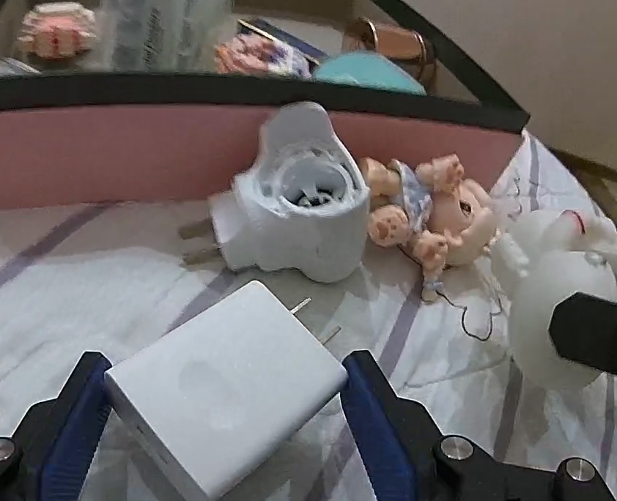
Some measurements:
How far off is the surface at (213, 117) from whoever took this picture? I'd say 156 mm.
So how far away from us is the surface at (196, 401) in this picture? Looks like 96 mm.
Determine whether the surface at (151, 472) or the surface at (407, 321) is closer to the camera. That's the surface at (151, 472).
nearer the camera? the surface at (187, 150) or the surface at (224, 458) The nearer one is the surface at (224, 458).
